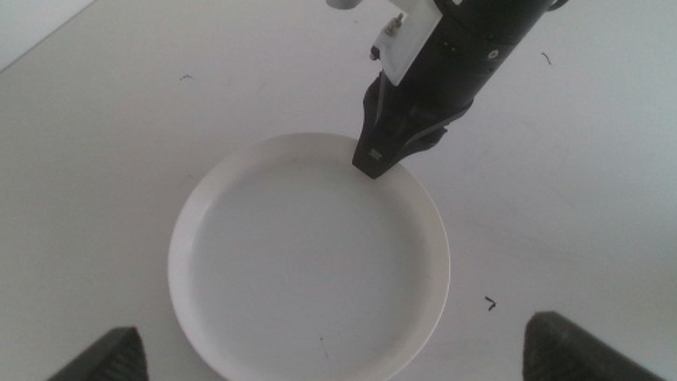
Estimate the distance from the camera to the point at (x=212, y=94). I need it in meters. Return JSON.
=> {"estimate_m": 0.582}
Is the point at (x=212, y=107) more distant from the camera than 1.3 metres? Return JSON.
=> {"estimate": false}
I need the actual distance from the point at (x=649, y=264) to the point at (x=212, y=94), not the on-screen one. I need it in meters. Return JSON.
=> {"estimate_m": 0.400}
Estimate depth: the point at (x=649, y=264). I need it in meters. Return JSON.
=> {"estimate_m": 0.482}
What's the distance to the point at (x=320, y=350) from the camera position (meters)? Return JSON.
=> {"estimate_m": 0.442}
